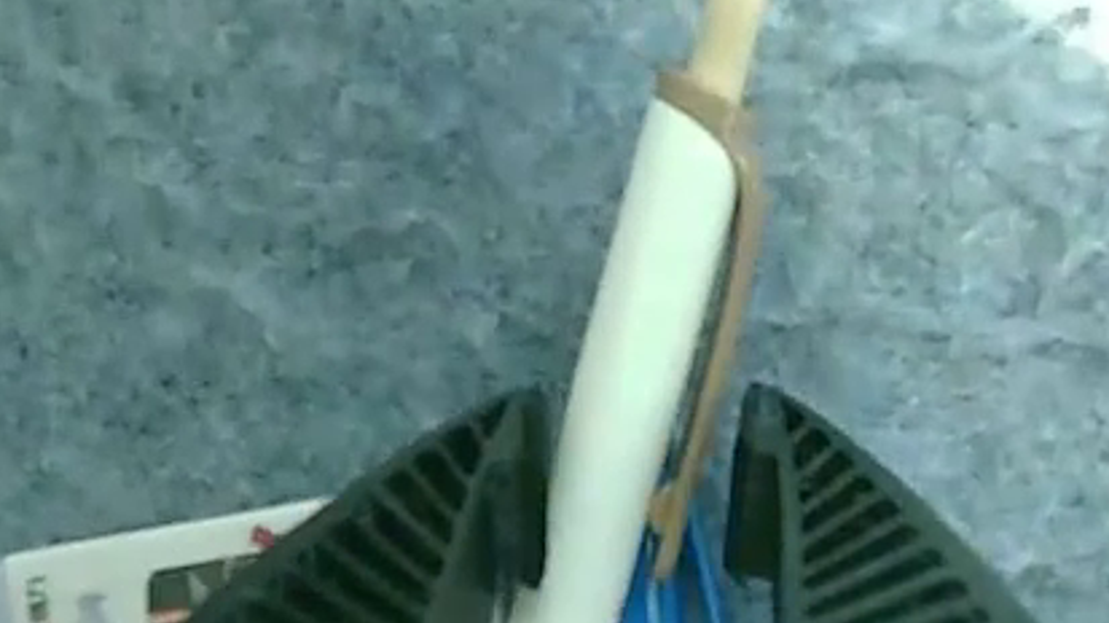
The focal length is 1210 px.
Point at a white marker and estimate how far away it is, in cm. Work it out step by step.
Pixel: (683, 192)
Endpoints: (569, 400), (672, 429)
Size in the image = sqrt((672 - 569)**2 + (429 - 400)**2) = 107 px
True size ~ 1.0 cm
Depth = focal length * true size / size in the image = 1210 * 1.0 / 107 = 11.3 cm
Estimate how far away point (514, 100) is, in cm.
14.0
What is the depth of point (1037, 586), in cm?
13.0
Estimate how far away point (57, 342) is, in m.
0.142
